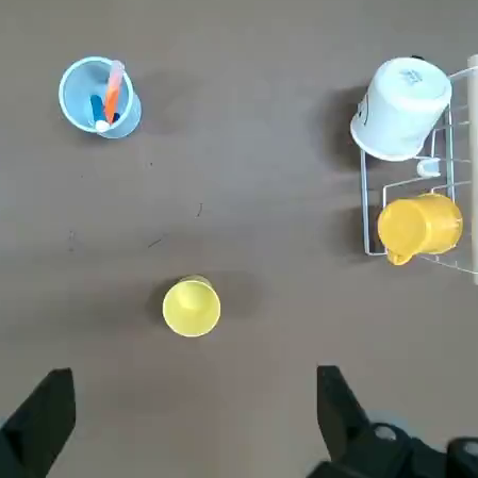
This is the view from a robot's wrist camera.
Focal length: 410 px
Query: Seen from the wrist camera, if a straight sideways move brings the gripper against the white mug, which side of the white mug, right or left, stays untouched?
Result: right
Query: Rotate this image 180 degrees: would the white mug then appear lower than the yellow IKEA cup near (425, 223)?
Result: yes
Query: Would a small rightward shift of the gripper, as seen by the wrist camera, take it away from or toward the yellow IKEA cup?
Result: toward
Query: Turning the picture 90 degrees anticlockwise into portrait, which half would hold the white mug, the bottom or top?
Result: top
